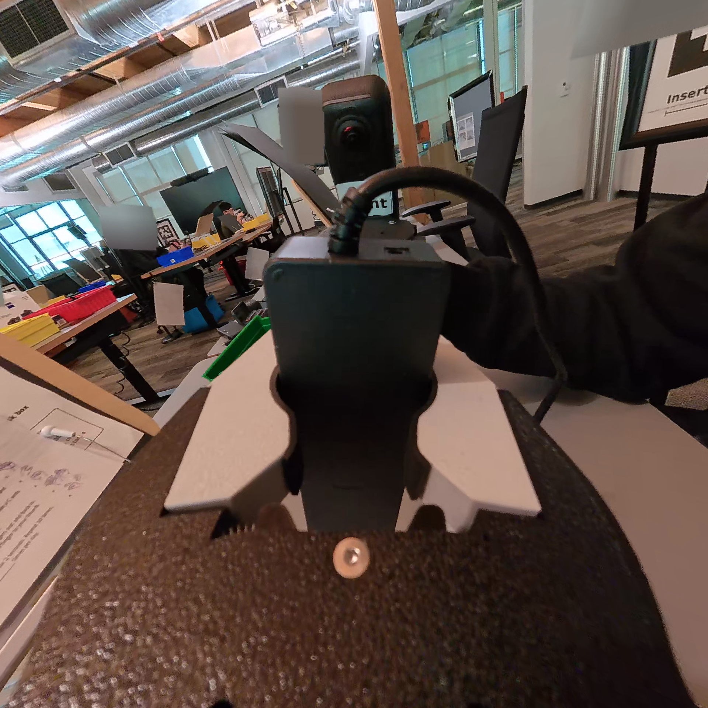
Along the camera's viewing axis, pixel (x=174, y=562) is 0.052 m out.
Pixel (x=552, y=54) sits 2.854 m from the camera.
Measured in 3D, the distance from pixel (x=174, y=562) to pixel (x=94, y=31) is 4.297 m.
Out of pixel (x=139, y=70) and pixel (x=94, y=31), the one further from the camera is pixel (x=139, y=70).
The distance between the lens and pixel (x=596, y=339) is 0.325 m.
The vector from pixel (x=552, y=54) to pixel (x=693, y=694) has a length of 4.431 m.
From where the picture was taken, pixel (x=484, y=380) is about 0.096 m away.
